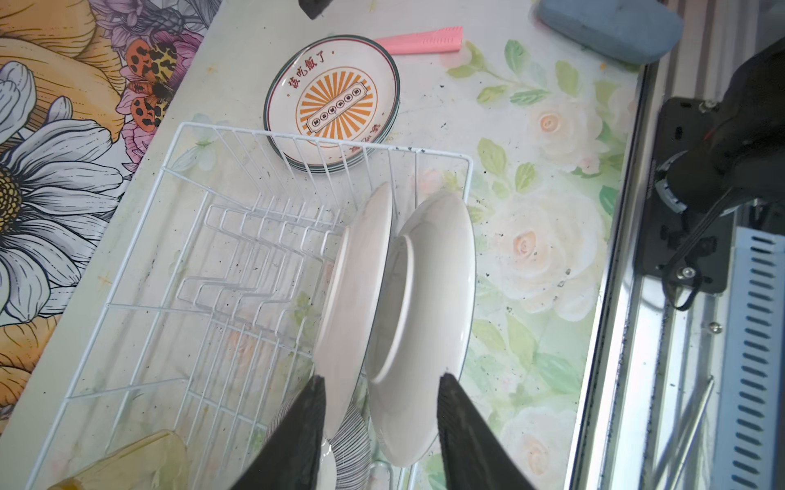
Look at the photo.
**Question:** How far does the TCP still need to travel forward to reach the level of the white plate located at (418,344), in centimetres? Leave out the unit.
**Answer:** 5.3

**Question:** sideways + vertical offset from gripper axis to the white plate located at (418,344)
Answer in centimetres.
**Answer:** right 2.2; down 3.5

